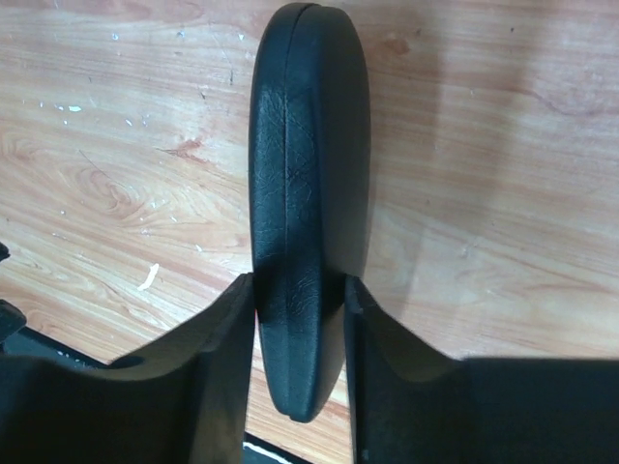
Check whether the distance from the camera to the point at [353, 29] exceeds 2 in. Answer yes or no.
Yes
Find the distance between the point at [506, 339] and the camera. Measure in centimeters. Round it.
18 cm
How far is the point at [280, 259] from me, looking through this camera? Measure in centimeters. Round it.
13 cm
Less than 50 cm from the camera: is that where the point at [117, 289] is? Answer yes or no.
Yes
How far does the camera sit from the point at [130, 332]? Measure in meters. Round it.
0.30 m
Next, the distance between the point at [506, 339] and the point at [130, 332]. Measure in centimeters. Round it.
25 cm
